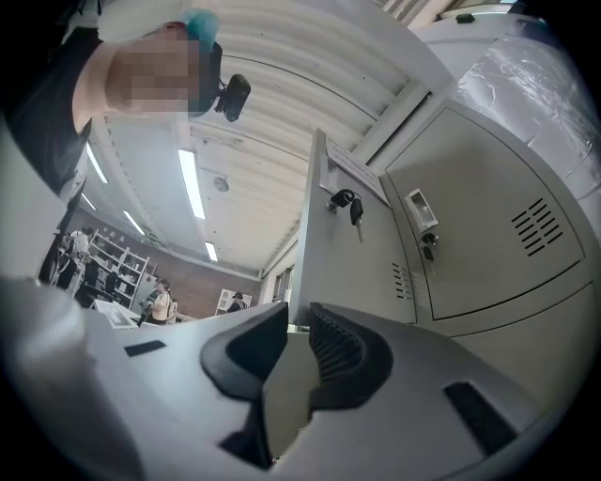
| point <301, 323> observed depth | 11 cm. |
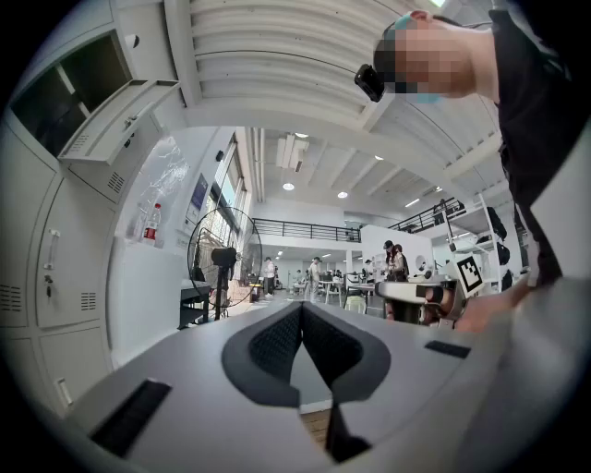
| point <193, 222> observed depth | 161 cm. |
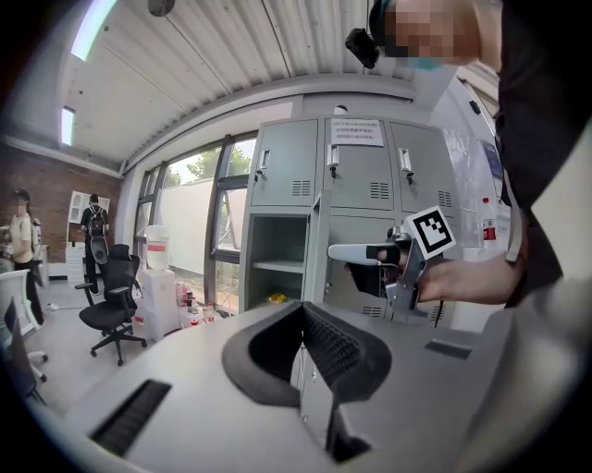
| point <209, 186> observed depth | 154 cm. |
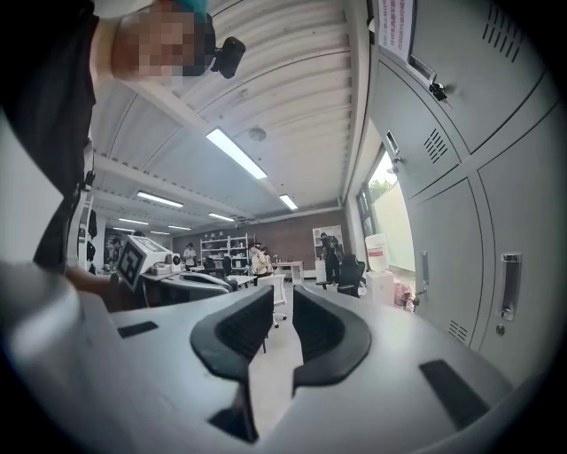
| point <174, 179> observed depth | 247 cm. |
